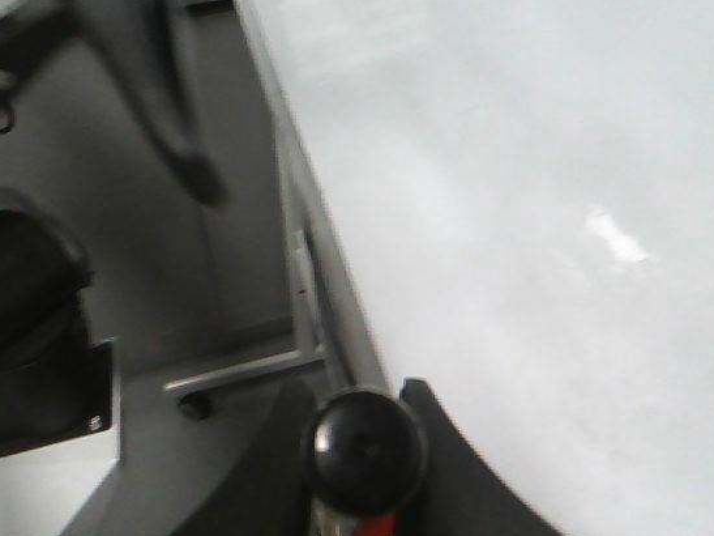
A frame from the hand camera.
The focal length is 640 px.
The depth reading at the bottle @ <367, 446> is 7 cm.
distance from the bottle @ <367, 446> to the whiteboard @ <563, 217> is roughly 27 cm
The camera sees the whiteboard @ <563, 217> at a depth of 32 cm.
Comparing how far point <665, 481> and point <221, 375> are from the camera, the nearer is point <665, 481>.
